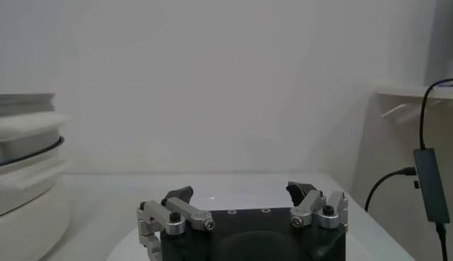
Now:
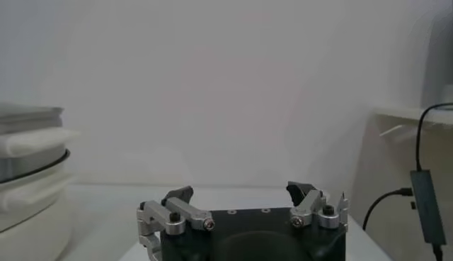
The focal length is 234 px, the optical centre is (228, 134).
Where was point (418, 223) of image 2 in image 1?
[421, 203]
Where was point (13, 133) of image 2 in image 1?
[0, 117]
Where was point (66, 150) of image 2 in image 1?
[60, 137]
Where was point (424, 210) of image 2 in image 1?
[427, 190]
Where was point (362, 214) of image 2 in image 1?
[364, 197]
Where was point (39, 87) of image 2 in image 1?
[31, 76]
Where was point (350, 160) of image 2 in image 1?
[352, 142]
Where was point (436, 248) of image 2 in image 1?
[439, 226]
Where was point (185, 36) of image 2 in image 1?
[180, 18]
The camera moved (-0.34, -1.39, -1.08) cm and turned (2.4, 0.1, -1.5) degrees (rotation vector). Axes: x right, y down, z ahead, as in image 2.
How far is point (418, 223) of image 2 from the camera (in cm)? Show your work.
Same point in image 1: (421, 203)
Lens distortion: small
Corrected for the turn = (421, 203) rotated by (-2.4, -0.1, 1.5) degrees = (421, 219)
Disparity in y = 219 − 223 = -4 px, too small to triangulate
Estimated depth ≈ 52.7 cm
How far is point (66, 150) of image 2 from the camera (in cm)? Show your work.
Same point in image 1: (60, 137)
Lens distortion: small
Corrected for the turn = (60, 137) rotated by (-2.4, -0.1, 1.5) degrees = (59, 142)
Disparity in y = 142 − 150 = -8 px, too small to triangulate
Estimated depth ≈ 38.0 cm
